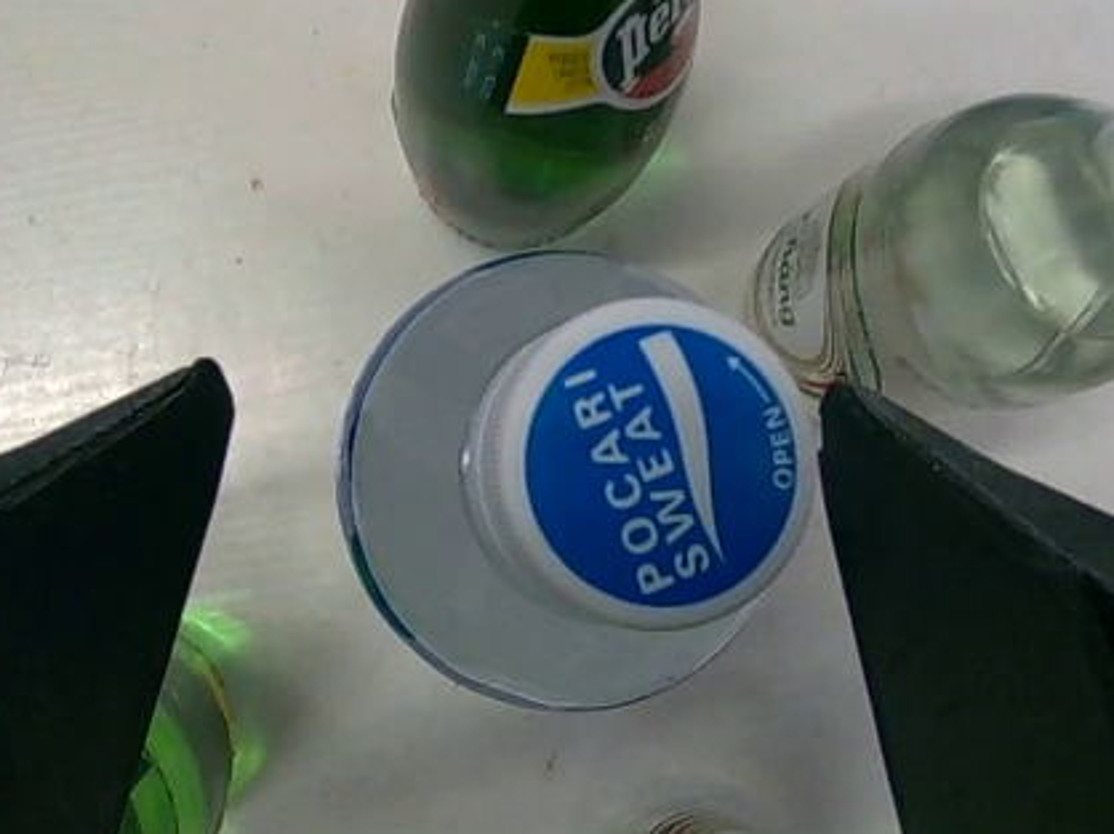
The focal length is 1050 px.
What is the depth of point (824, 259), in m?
0.237
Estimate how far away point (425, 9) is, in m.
0.216
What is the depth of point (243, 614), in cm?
27.5
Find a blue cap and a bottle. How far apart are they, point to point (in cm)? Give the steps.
Blue cap: at (638, 462), depth ≈ 9.1 cm
Bottle: at (550, 17), depth ≈ 18.5 cm
Difference across the image ≈ 6.3 cm
Depth difference = 18.5 − 9.1 = 9.4 cm
Straight-line distance = √(difference across the image² + depth difference²) = √(6.3² + 9.4²) = 11.3 cm
